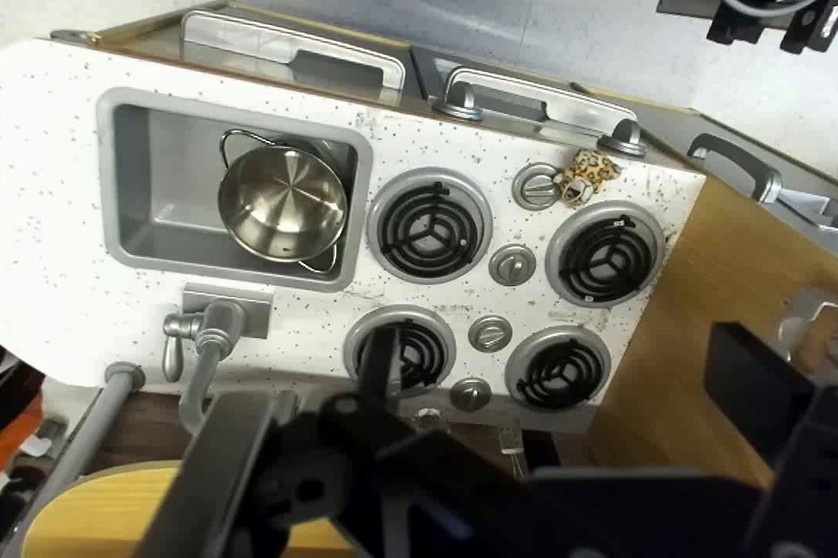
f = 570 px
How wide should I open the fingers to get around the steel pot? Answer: 12.7 centimeters
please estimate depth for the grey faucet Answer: 56.7 centimeters.
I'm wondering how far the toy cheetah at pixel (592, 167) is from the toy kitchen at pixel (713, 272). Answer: About 16.5 centimeters apart.
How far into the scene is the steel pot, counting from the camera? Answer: 59.1 centimeters from the camera.
